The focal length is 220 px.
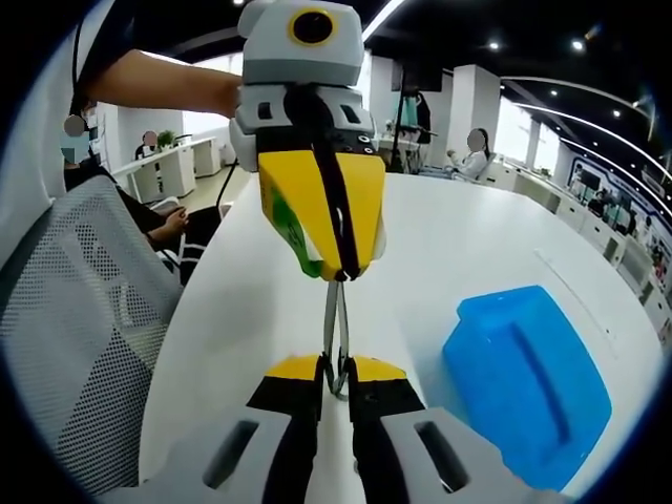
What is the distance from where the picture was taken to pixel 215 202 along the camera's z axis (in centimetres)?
228.2

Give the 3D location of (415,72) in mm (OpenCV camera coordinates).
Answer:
(605, -1448, 1218)

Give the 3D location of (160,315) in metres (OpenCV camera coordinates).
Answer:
(-0.184, 0.061, 0.168)

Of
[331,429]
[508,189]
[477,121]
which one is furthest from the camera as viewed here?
[477,121]

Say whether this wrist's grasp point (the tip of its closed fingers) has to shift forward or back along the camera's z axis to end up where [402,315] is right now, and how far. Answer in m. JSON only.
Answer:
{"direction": "forward", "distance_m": 0.070}

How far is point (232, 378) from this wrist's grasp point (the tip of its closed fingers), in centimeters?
8.7

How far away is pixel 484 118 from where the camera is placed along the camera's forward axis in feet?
8.927

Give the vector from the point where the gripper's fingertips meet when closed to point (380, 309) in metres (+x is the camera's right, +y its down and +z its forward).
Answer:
(0.036, -0.012, 0.076)

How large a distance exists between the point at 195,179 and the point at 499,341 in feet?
14.414

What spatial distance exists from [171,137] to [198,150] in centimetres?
68.3

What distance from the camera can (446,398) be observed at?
0.125 metres

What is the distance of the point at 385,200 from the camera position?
0.444m

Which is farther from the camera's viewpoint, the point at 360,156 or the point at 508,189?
the point at 508,189

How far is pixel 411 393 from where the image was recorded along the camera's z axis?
0.070 meters

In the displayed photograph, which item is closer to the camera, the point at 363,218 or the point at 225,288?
the point at 363,218

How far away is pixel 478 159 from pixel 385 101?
252.0 cm

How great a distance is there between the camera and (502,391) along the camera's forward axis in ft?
0.277

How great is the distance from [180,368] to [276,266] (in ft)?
0.503

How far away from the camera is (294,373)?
86 mm

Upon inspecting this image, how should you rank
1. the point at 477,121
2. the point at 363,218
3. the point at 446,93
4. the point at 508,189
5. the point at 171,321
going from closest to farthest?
1. the point at 363,218
2. the point at 171,321
3. the point at 508,189
4. the point at 477,121
5. the point at 446,93

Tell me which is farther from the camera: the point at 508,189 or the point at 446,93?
the point at 446,93

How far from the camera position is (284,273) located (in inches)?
9.30

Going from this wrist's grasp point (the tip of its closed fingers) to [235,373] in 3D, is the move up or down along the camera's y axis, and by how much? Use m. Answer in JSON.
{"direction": "down", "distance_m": 0.026}

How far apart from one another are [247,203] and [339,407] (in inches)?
15.32

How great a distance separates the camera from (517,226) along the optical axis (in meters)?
0.412

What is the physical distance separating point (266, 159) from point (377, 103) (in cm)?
428.7

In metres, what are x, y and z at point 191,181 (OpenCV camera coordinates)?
(-2.211, -1.136, 2.665)
